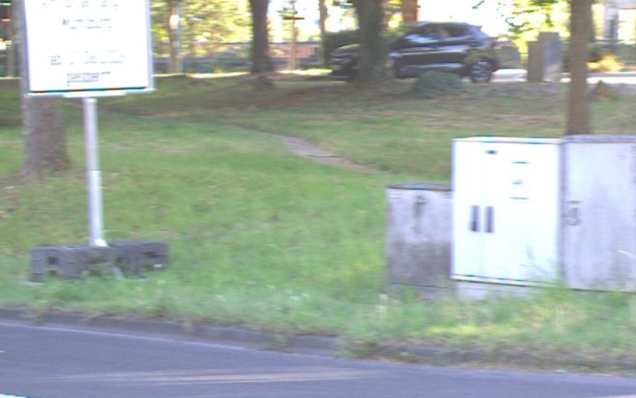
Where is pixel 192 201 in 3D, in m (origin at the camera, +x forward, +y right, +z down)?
(27.66, -1.36, 0.02)

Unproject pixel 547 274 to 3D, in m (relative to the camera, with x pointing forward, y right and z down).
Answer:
(18.76, 1.70, 0.56)

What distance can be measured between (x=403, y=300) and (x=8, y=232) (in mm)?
8291

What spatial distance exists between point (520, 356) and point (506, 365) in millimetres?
133

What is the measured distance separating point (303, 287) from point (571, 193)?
2.89m

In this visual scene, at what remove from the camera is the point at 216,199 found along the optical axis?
27.2 metres

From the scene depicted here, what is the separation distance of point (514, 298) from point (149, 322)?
2.88 meters

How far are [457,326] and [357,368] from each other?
962 mm

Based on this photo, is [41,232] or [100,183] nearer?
[41,232]

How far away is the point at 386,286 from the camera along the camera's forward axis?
20.3 m

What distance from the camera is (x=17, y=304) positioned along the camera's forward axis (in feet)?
69.5

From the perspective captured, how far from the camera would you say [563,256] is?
18.7 metres

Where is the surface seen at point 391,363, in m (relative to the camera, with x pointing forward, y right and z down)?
(17.33, 0.50, 1.12)

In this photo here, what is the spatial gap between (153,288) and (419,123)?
2589 cm

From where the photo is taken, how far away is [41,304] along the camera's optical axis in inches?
832

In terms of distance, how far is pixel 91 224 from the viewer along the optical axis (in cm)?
2684

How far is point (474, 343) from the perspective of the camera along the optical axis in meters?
17.0

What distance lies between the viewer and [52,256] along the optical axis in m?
24.9

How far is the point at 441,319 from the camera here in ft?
58.0

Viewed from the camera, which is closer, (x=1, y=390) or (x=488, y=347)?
(x=1, y=390)

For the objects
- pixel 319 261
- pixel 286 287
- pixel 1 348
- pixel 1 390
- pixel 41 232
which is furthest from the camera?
pixel 41 232

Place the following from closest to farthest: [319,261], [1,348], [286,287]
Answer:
[1,348] < [286,287] < [319,261]

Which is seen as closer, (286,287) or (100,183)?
(286,287)
